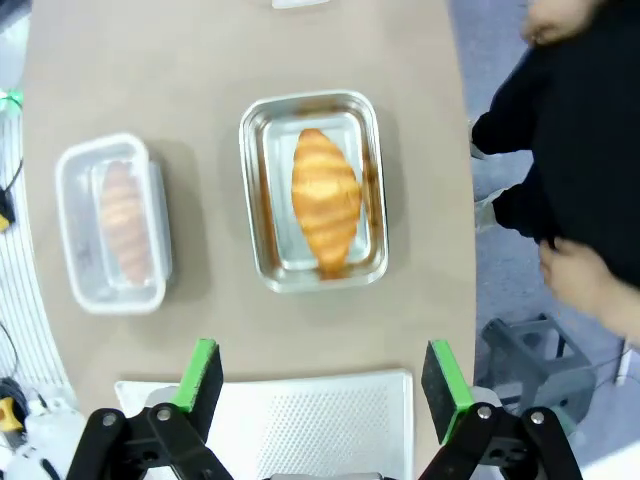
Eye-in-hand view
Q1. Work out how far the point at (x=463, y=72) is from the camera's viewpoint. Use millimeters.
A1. The camera sees the point at (x=463, y=72) at a depth of 1160 millimeters.

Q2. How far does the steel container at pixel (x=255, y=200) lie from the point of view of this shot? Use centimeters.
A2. The distance from the camera to the steel container at pixel (x=255, y=200) is 34.5 centimeters.

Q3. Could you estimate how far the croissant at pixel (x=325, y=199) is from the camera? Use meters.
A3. The croissant at pixel (x=325, y=199) appears at a camera distance of 0.336 meters.

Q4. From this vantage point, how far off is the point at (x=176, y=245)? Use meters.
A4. The distance from the camera to the point at (x=176, y=245) is 0.403 meters.

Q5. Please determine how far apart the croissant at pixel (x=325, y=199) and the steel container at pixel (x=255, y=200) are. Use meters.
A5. The croissant at pixel (x=325, y=199) and the steel container at pixel (x=255, y=200) are 0.068 meters apart.

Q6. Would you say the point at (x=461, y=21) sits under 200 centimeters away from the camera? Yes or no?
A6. Yes

